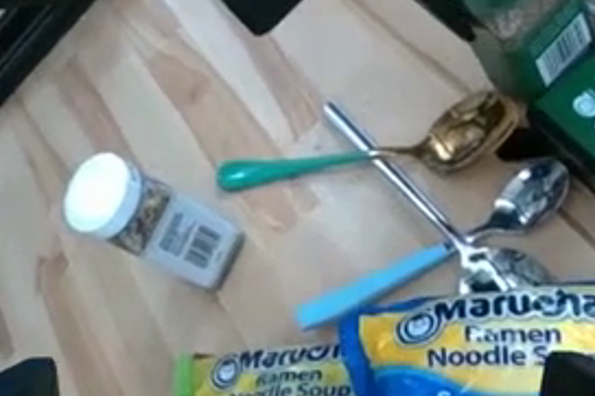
After turning this image 90 degrees to the left, is the spice jar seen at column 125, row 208 in the bottom or top half? -> bottom
Is a leftward sweep from the image centre the one that risks meeting the spice jar? -> yes
